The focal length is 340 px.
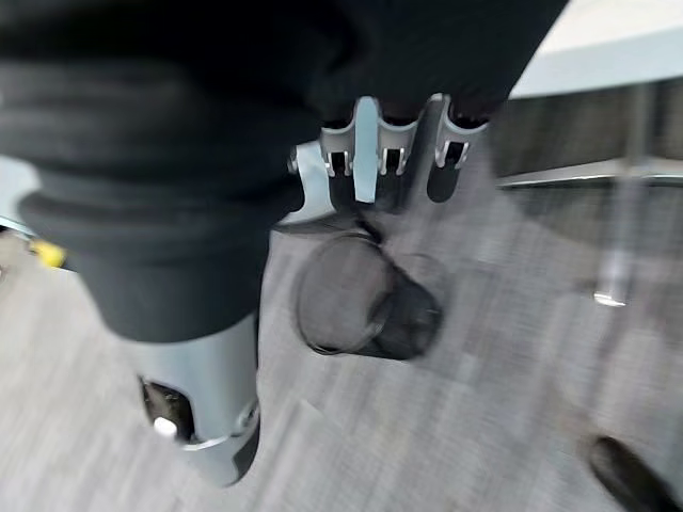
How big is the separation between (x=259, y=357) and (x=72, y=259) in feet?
3.034

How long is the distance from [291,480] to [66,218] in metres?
0.875

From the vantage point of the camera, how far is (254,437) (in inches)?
3.49

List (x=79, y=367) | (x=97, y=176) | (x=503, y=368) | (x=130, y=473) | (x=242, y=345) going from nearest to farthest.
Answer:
(x=97, y=176) < (x=242, y=345) < (x=503, y=368) < (x=130, y=473) < (x=79, y=367)

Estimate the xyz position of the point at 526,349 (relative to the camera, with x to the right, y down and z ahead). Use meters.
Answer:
(0.358, 0.139, 0.605)

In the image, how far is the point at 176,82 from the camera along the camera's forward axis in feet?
0.144

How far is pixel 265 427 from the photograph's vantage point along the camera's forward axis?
859 millimetres

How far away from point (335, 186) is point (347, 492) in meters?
0.735

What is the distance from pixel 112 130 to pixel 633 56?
16.6 cm

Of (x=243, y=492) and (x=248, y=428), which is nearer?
(x=248, y=428)

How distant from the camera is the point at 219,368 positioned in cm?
6.8

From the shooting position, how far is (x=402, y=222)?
0.817m

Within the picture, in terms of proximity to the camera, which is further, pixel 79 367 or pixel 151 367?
pixel 79 367

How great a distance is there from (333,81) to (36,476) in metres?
2.094

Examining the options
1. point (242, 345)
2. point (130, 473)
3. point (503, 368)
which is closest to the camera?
point (242, 345)

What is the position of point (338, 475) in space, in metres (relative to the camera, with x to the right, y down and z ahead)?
(0.026, 0.436, 0.723)

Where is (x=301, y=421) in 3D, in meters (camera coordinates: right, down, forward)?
(-0.060, 0.361, 0.809)

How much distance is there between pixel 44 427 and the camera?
61.66 inches

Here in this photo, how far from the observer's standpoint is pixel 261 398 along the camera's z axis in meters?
0.891

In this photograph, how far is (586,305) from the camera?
57.4 centimetres

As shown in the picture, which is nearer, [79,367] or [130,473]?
[130,473]

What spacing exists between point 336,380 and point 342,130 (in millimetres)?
727

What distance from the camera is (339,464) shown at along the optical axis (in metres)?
0.728
